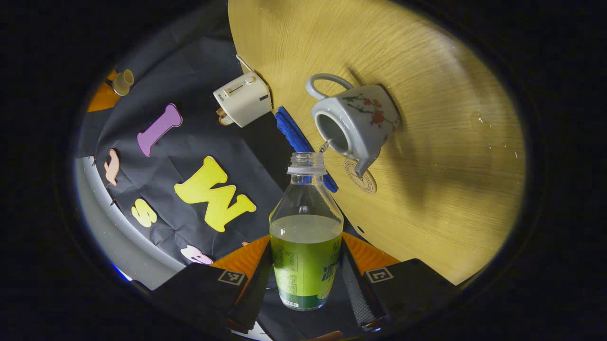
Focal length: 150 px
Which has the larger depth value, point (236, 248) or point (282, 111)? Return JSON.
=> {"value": "point (236, 248)"}
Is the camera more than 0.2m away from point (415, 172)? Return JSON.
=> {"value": false}
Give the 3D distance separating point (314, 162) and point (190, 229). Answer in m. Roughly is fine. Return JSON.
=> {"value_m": 0.87}
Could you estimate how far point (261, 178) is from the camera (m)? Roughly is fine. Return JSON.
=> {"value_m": 0.61}
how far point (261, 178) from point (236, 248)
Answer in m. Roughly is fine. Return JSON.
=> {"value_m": 0.49}
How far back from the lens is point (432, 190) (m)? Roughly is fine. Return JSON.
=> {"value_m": 0.12}
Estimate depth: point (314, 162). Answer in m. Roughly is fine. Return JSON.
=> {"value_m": 0.11}
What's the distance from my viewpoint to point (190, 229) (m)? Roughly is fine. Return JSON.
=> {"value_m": 0.60}
